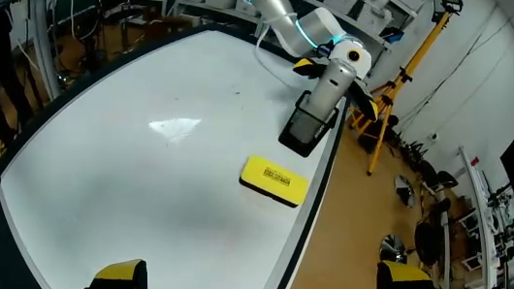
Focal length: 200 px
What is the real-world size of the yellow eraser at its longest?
about 10.9 cm

